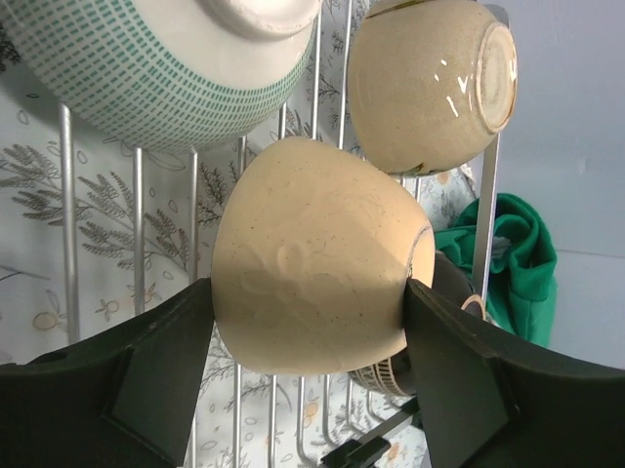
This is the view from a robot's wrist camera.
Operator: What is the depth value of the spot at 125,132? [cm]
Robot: 13.0 cm
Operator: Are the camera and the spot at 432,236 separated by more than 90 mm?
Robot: yes
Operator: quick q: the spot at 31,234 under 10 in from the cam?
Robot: yes
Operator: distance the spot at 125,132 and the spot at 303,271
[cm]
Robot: 7.7 cm
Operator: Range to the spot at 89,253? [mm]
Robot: 174 mm
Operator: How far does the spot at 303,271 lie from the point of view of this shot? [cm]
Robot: 13.5 cm
